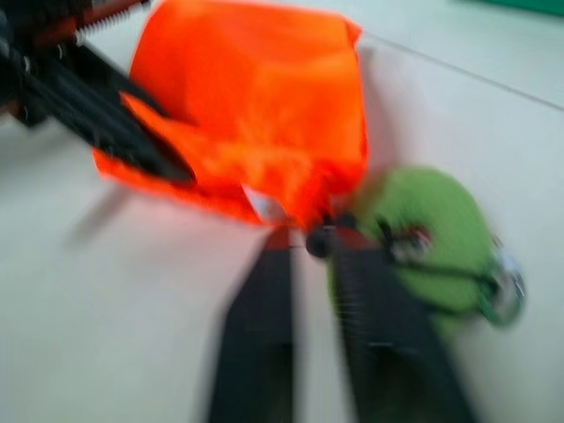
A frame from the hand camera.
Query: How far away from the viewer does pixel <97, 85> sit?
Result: 14.5 cm, roughly.
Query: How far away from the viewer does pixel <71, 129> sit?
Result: 14.9 cm, roughly.
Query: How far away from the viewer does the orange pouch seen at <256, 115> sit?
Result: 15.1 cm, roughly.
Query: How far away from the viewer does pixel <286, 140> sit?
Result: 14.6 cm, roughly.
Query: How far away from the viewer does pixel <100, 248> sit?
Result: 16.2 cm, roughly.
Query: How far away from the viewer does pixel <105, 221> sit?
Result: 17.2 cm, roughly.
